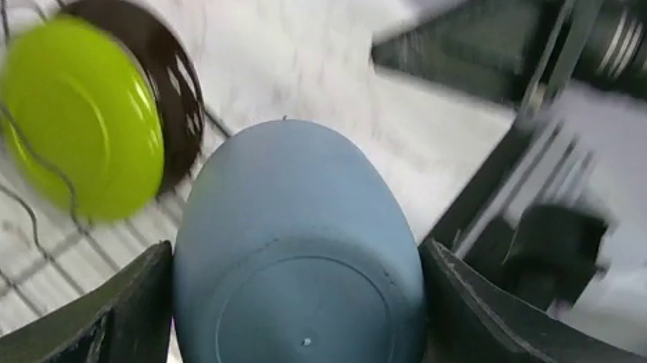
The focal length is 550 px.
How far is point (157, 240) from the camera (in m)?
0.46
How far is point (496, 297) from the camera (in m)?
0.10
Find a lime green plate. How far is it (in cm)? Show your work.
Position in the image: (75, 94)
Edge pixels: (38, 27), (122, 217)
Span in pixels = √((122 - 38)² + (217 - 27)²) = 208 px
True span ≈ 14.0 cm
Depth = focal length × true span / span in pixels = 550 × 14.0 / 208 = 37.0 cm
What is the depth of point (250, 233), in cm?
11.1
